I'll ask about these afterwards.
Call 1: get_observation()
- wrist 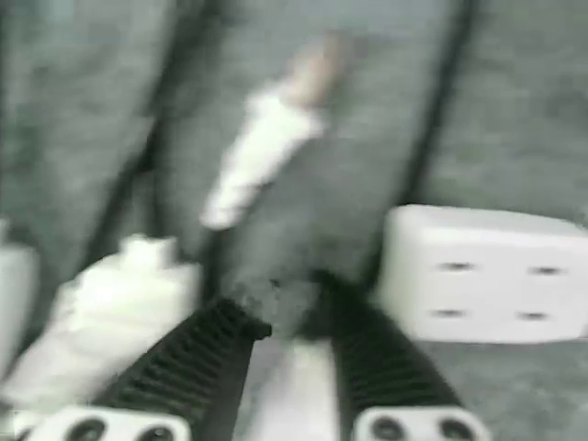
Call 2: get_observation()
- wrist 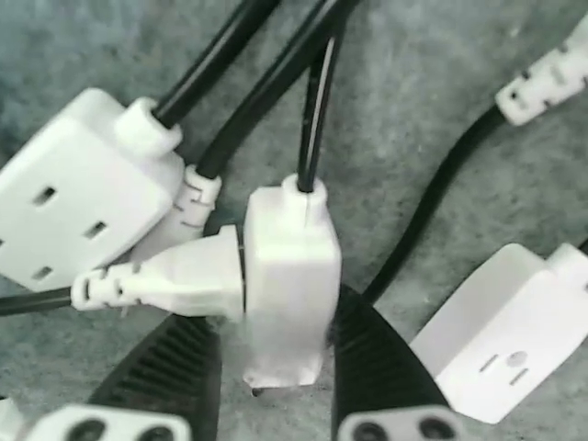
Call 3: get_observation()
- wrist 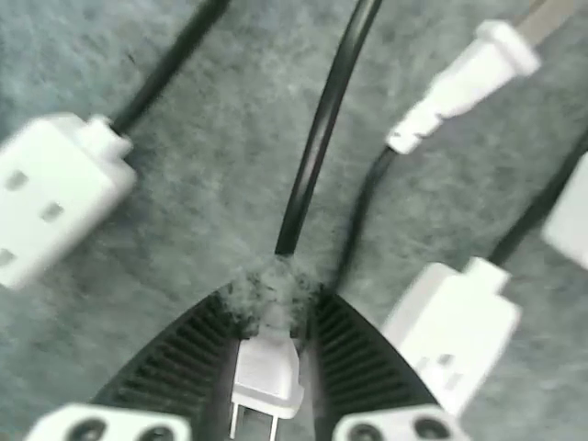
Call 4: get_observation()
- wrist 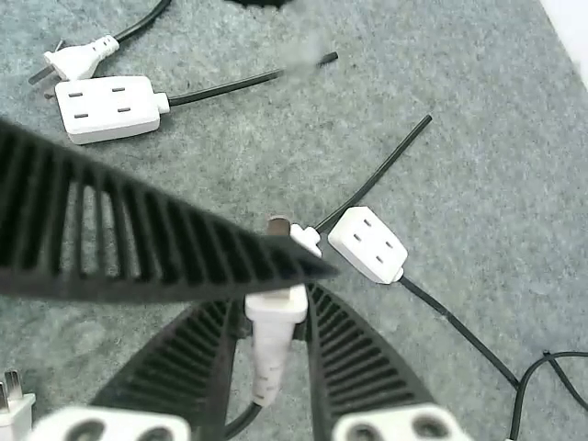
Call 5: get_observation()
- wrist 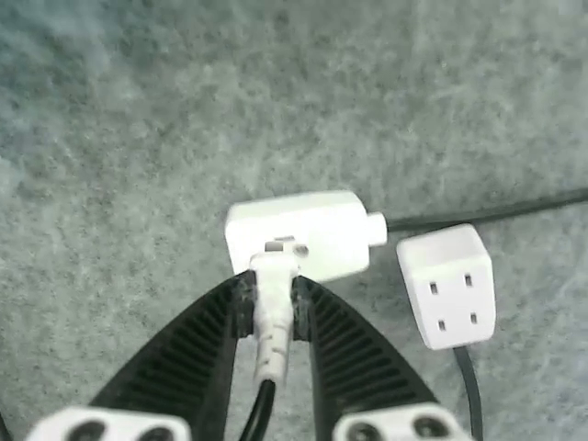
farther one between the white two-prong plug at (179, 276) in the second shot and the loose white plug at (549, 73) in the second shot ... the white two-prong plug
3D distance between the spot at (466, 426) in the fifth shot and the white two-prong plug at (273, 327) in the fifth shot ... 0.15 metres
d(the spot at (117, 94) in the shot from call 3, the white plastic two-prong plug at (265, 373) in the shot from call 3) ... 0.09 metres
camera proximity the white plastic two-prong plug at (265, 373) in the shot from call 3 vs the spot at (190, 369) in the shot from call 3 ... the spot at (190, 369) in the shot from call 3
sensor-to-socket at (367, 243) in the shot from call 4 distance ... 0.26 metres
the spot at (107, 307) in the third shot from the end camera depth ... 0.14 metres
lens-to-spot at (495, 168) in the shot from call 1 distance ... 0.10 metres
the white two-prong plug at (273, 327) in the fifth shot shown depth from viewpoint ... 0.12 metres
